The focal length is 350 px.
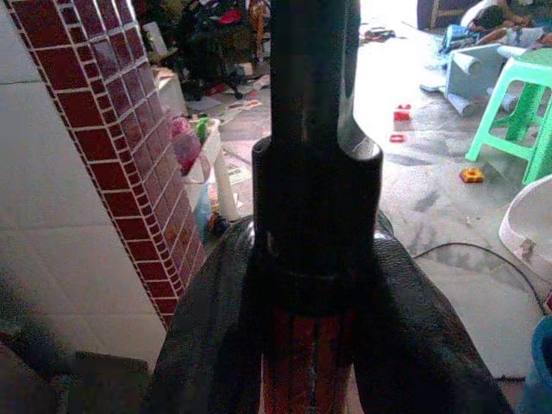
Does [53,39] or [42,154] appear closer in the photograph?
[53,39]

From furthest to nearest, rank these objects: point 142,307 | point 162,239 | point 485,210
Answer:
1. point 485,210
2. point 142,307
3. point 162,239

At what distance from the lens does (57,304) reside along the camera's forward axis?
72.8 cm

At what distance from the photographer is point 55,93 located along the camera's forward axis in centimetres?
43.5

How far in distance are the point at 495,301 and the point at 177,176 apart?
88.6cm

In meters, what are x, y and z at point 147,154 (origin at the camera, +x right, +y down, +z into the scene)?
(-0.205, -0.082, 0.555)

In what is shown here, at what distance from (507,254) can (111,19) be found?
45.74 inches

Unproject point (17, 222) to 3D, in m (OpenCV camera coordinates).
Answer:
(-0.438, 0.028, 0.589)

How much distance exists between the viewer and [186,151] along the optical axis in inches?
34.87

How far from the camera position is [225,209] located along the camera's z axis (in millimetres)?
1262

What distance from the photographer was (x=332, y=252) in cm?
6.1

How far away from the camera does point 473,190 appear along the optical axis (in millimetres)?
1318

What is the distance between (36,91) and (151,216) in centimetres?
22.2

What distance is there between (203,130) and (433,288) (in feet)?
3.425

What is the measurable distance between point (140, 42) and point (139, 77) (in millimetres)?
59

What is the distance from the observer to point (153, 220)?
1.843ft

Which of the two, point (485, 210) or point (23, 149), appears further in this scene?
point (485, 210)

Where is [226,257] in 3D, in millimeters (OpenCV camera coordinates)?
(-10, 10, 70)

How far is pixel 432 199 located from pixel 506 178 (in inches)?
12.72

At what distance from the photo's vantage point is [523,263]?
1014mm

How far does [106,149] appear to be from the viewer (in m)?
0.479

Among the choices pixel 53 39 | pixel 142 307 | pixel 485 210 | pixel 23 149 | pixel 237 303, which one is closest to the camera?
pixel 237 303

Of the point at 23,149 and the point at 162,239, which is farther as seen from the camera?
the point at 162,239
